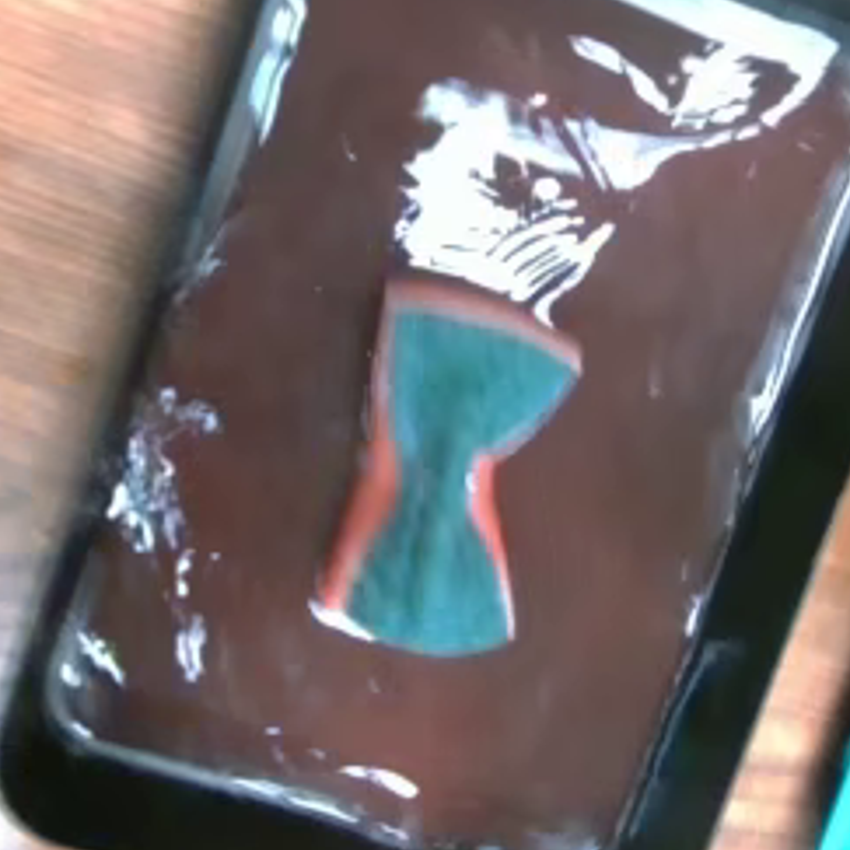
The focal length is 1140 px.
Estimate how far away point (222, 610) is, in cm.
31.9
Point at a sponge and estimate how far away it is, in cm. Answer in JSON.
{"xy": [473, 376], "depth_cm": 31.9}
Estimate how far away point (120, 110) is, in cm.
30.6
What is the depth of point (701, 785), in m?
0.326
